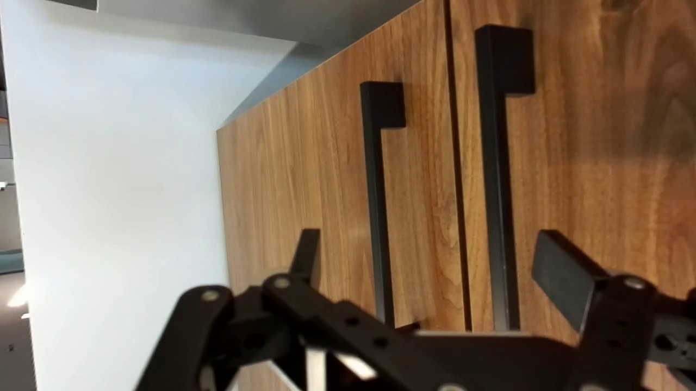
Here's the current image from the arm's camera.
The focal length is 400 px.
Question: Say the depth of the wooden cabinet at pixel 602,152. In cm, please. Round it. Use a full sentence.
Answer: From where the picture was taken, the wooden cabinet at pixel 602,152 is about 19 centimeters away.

